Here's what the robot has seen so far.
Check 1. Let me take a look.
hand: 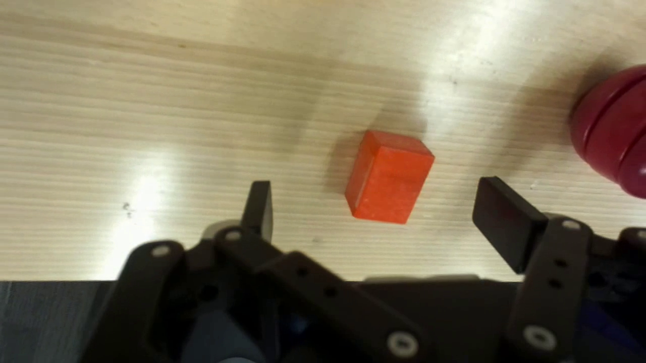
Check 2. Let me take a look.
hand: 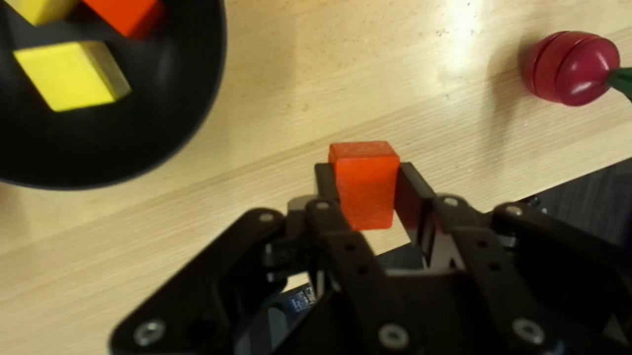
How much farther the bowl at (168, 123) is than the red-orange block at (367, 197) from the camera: 78 mm.
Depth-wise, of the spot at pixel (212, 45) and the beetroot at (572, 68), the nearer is the spot at pixel (212, 45).
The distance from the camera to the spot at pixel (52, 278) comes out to 302 mm.
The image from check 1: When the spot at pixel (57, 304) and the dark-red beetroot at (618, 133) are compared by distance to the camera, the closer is the dark-red beetroot at (618, 133).
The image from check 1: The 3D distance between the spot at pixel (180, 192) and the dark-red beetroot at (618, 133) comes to 211 mm.
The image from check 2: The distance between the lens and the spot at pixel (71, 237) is 293 mm.
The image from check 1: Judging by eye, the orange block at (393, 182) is 180 mm from the camera.
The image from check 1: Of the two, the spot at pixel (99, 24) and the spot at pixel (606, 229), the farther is the spot at pixel (606, 229).
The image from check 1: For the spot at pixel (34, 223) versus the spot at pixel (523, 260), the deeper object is the spot at pixel (34, 223).
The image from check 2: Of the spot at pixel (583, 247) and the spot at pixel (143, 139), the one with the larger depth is the spot at pixel (143, 139).
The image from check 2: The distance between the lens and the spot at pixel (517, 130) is 321 mm.
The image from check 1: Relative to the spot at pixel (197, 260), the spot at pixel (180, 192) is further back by 90 mm.
